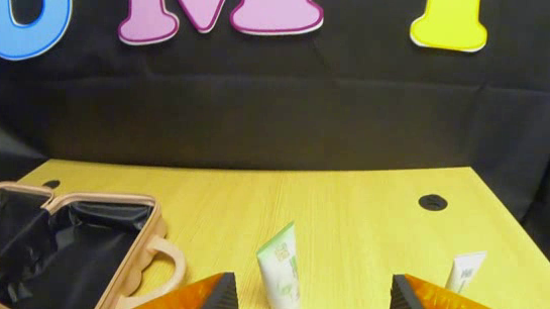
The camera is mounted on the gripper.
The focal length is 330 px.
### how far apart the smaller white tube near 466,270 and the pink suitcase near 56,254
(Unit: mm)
Approximately 585 mm

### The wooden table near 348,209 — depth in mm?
Approximately 545 mm

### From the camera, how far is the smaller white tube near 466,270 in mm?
Approximately 260 mm

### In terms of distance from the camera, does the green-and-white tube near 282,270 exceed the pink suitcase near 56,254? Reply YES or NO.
NO

